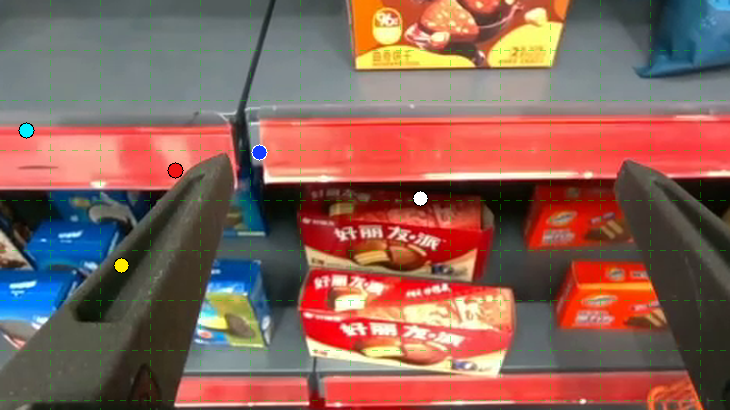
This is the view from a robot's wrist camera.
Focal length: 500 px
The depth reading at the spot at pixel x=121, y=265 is 0.086 m.
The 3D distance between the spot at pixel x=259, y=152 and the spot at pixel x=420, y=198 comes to 0.346 m.
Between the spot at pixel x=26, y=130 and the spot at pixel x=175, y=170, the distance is 0.095 m.
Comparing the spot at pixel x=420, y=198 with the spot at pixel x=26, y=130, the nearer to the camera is the spot at pixel x=26, y=130.
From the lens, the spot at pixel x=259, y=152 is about 0.321 m away.
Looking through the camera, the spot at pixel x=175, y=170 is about 0.329 m away.
